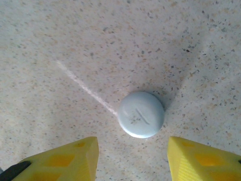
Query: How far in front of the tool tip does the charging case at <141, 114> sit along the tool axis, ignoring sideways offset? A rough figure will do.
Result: 6 centimeters
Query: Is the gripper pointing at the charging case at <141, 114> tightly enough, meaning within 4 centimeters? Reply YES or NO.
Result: YES
